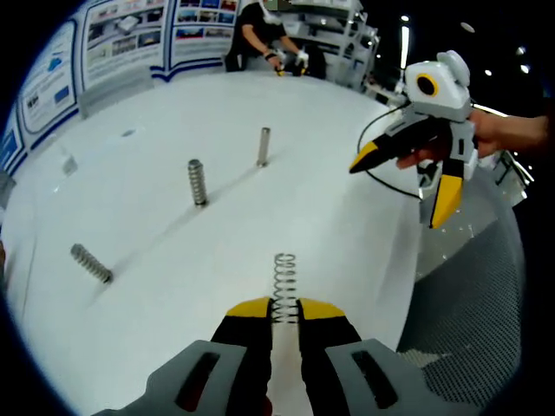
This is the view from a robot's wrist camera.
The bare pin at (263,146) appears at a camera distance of 23.7 centimeters.
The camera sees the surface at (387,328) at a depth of 13.5 centimeters.
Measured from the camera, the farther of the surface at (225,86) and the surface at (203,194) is the surface at (225,86).
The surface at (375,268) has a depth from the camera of 18.1 centimeters.
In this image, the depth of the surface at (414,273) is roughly 18.2 centimeters.
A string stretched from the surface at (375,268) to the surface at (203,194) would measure 20.7 centimeters.
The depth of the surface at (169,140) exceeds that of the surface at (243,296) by 13.8 centimeters.
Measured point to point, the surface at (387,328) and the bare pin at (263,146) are 26.4 centimeters apart.
